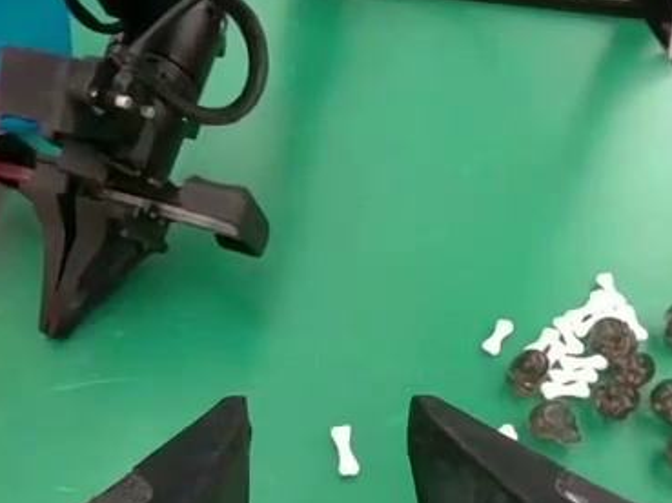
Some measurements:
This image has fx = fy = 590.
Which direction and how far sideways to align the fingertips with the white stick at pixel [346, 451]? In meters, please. 0.022 meters right.
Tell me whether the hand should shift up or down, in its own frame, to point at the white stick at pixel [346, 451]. Down.
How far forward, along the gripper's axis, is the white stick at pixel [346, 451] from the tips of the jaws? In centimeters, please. 13.9 centimeters.
